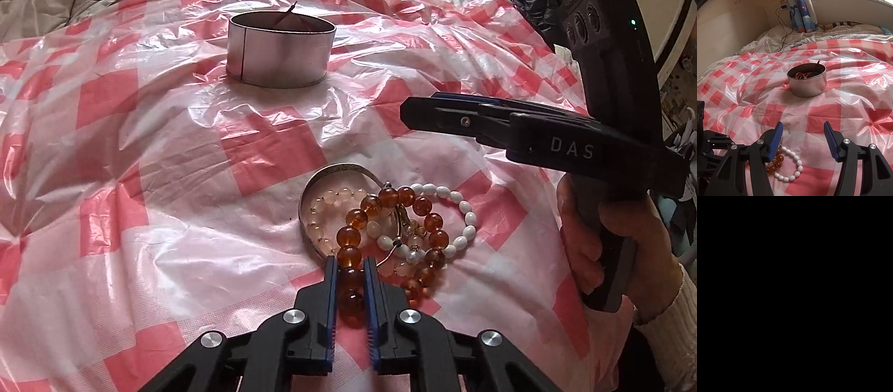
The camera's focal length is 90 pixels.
<question>Farther one, the tin near (809, 86) or the spot at pixel (837, 144)?</question>
<answer>the tin near (809, 86)</answer>
<question>The tin near (809, 86) and the spot at pixel (739, 128): distance?</question>
<answer>20.6 cm</answer>
<question>I need the actual distance from the spot at pixel (796, 104) to the spot at pixel (837, 144), not the on-screen one.</question>
<answer>13.8 cm</answer>
<question>Which has the larger depth value, the spot at pixel (796, 104) or the spot at pixel (819, 67)?</question>
<answer>the spot at pixel (819, 67)</answer>
<question>The spot at pixel (739, 128) closer than 40 cm to the lens?</question>
<answer>yes</answer>
